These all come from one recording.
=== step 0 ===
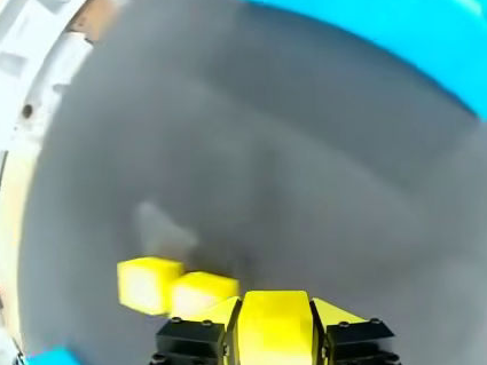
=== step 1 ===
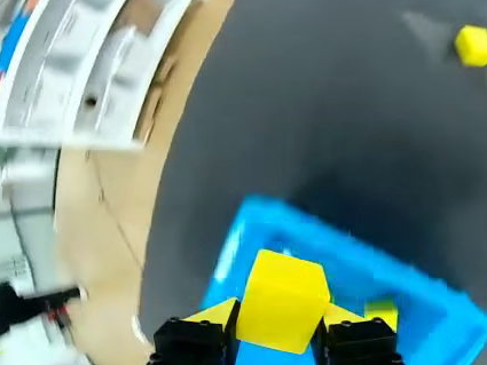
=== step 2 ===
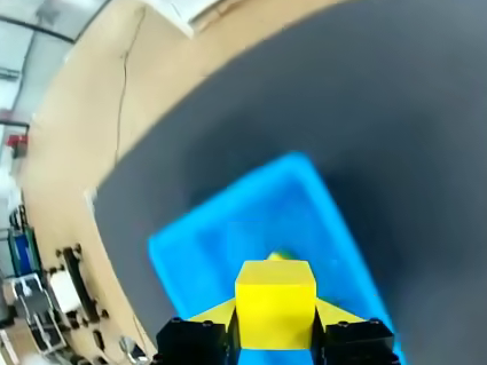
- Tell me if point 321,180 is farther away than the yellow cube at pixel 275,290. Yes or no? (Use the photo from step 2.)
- yes
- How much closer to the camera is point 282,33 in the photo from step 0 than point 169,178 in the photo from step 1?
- 15.1 cm
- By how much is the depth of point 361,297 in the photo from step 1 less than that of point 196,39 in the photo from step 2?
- 100.8 cm
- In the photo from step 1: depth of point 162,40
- 118.5 cm
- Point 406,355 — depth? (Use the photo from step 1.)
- 15.9 cm
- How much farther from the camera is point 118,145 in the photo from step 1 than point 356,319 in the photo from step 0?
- 120.1 cm
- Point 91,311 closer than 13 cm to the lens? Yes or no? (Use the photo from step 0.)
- no
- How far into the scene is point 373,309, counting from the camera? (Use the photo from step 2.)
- 13.9 cm
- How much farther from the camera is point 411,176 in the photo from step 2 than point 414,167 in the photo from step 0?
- 6.7 cm
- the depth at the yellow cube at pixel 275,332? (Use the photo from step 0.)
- 8.8 cm
